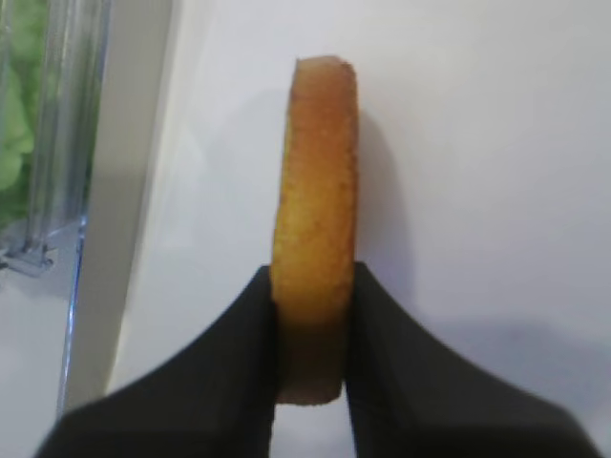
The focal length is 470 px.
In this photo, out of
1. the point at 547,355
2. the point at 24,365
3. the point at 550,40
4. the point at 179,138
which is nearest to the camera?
the point at 550,40

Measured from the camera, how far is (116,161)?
0.202 m

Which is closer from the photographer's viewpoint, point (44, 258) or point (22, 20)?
point (22, 20)

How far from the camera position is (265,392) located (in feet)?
0.279

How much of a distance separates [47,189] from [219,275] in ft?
0.246

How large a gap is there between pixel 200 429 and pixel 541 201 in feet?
0.488

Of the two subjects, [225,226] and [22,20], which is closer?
[22,20]

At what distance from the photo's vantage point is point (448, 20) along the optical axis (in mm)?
159

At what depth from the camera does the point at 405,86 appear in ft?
0.549

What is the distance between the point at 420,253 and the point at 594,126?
0.234 ft

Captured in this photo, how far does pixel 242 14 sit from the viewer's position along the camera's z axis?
0.583 ft

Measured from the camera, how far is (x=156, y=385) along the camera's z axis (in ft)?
0.213

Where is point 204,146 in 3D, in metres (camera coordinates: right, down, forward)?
(-0.042, -0.025, 0.193)

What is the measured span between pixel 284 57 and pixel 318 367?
0.119m

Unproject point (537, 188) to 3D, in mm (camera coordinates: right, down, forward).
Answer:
(80, -7, 163)

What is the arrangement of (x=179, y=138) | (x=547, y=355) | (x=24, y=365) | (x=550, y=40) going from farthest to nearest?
(x=24, y=365), (x=179, y=138), (x=547, y=355), (x=550, y=40)

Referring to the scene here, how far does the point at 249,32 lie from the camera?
0.178 meters

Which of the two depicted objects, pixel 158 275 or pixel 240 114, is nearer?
pixel 240 114

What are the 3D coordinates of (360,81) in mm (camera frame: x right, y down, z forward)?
(20, -46, 172)

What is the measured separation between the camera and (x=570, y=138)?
0.157 m

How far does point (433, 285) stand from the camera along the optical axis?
0.180 metres

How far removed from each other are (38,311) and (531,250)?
0.772ft

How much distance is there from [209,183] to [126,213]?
0.151 ft
